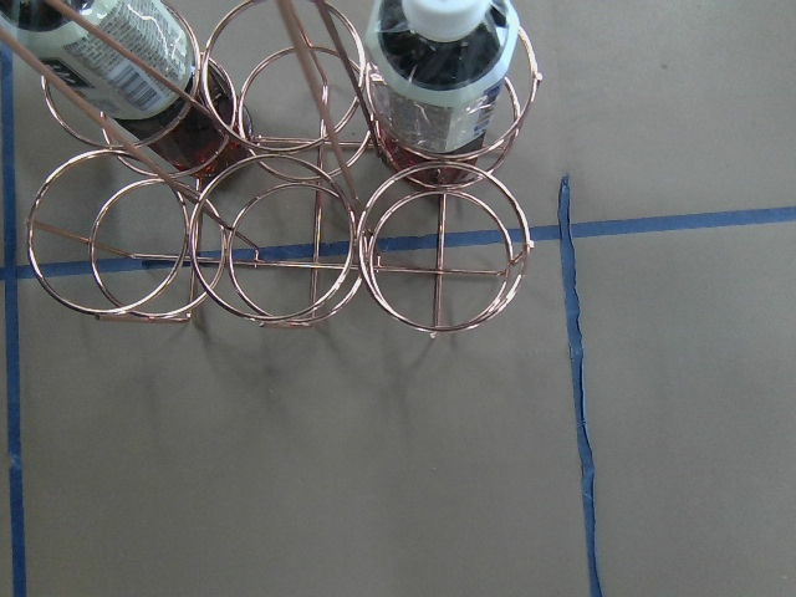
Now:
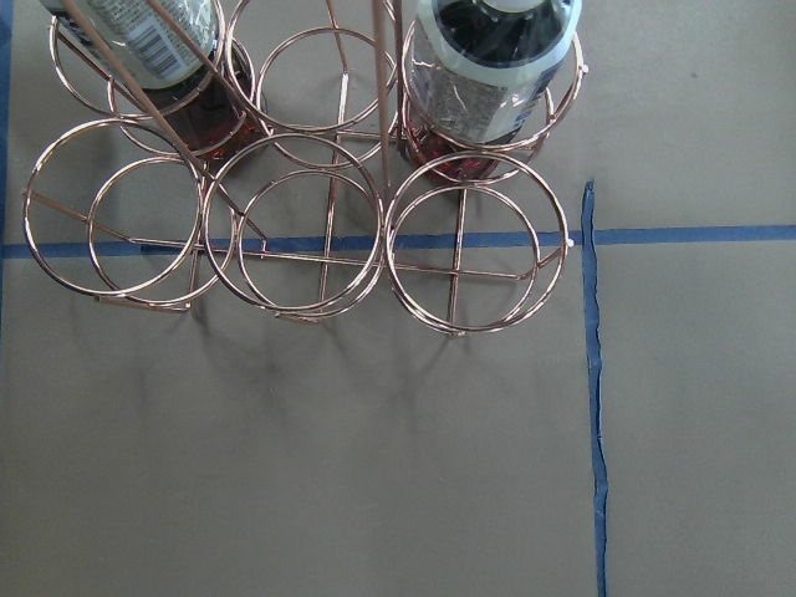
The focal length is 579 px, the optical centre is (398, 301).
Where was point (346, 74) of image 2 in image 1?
[326, 86]
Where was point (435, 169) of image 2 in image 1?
[408, 178]
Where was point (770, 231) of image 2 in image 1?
[745, 216]
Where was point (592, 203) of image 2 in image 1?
[568, 197]
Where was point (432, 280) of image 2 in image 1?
[417, 280]
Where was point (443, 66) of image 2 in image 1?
[393, 90]
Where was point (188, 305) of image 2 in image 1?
[189, 314]
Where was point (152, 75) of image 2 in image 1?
[135, 107]
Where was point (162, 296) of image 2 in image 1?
[163, 308]
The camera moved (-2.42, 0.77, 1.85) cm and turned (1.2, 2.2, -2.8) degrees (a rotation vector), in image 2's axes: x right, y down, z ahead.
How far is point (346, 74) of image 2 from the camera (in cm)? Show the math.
Match in image 1: (326, 86)
Lens distortion: small
With the camera's turn undone = (326, 86) rotated by (-1.2, -2.2, 2.8) degrees = (314, 95)
Shift in x = 314 - 346 = -32 px
Pixels from centre = 314 - 398 = -84 px
Depth = (focal length * move right - pixels from centre * move ahead) / shift = (579 * (-2.42) - (-84) * 1.85) / (-32) = (-1401.18 - (-155.4)) / (-32) = -1245.78 / (-32) = 38.9 cm
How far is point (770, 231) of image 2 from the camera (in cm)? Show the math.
Match in image 1: (745, 216)
Lens distortion: small
With the camera's turn undone = (745, 216) rotated by (-1.2, -2.2, 2.8) degrees = (718, 246)
Shift in x = 718 - 770 = -52 px
Pixels from centre = 718 - 398 = 320 px
Depth = (focal length * move right - pixels from centre * move ahead) / shift = (579 * (-2.42) - 320 * 1.85) / (-52) = (-1401.18 - 592) / (-52) = -1993.18 / (-52) = 38.3 cm
